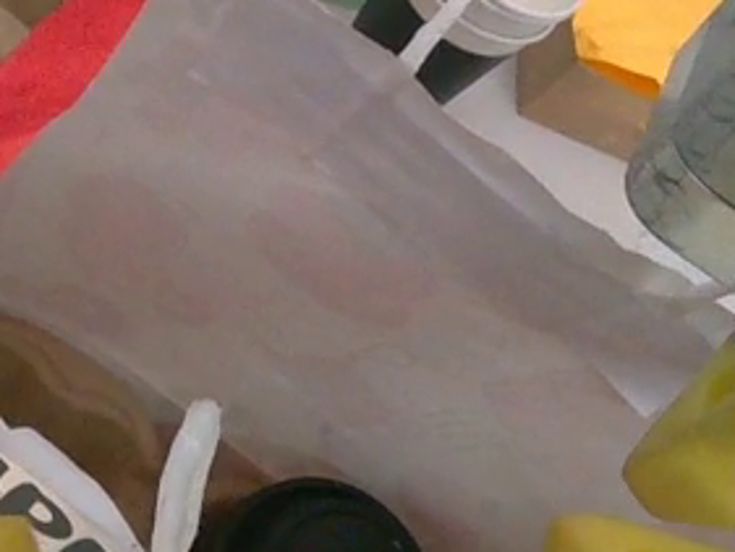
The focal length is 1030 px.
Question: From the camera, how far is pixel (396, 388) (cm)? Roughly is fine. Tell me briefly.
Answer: From the lens, pixel (396, 388) is about 33 centimeters away.

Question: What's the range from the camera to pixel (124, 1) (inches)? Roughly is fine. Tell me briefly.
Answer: From where the picture was taken, pixel (124, 1) is about 8 inches away.

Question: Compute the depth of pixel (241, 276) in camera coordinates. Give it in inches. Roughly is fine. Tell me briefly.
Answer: In this image, the depth of pixel (241, 276) is roughly 13 inches.

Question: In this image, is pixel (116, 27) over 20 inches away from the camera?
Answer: No

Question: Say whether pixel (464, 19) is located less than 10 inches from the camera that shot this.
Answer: No

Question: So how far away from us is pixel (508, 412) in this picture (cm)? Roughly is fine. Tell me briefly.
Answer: The camera sees pixel (508, 412) at a depth of 31 centimeters.

